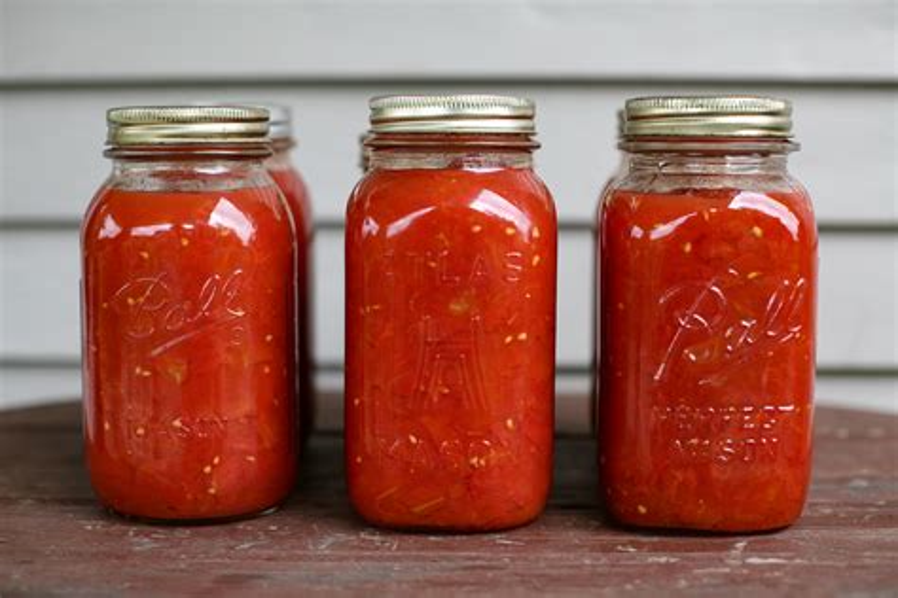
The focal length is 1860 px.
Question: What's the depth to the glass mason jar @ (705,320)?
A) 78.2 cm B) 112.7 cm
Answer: A)

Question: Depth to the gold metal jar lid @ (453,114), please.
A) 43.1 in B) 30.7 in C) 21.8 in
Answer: B)

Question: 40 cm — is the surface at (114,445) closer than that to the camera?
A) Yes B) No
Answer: B)

